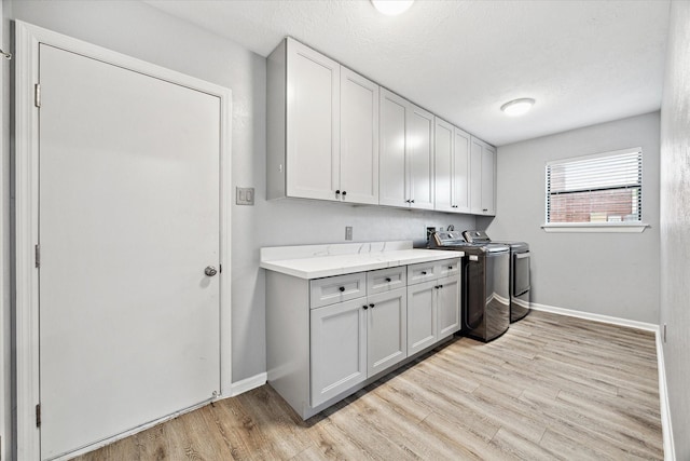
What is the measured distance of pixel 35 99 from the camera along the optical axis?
4.14ft

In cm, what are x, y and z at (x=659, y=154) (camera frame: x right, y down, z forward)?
(342, -82, 298)

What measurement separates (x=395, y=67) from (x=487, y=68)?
0.76 m

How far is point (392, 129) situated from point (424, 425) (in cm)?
232

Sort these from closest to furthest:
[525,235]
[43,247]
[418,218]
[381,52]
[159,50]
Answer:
[43,247] < [159,50] < [381,52] < [418,218] < [525,235]

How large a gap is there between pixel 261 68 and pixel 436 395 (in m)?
2.66

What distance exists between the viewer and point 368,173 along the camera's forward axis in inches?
92.8

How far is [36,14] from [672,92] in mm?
3343

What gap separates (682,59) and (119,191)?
8.74 feet

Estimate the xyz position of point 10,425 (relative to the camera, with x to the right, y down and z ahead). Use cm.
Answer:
(-152, 88, 124)

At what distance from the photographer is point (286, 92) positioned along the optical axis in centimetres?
185

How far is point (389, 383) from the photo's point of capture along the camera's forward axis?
2.02 metres

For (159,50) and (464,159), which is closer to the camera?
(159,50)

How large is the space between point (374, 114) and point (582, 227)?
124 inches

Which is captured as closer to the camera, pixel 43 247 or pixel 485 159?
pixel 43 247

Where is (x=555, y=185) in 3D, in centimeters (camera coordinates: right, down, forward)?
(290, -62, 377)

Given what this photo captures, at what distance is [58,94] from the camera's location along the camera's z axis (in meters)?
1.32

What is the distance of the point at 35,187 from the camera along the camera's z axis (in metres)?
1.27

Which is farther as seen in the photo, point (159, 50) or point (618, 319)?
point (618, 319)

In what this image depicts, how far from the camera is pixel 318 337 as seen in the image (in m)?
1.61

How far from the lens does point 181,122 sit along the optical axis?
1667 mm

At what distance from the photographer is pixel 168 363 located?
5.37ft

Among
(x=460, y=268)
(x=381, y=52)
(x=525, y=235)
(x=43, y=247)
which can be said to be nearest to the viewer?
(x=43, y=247)
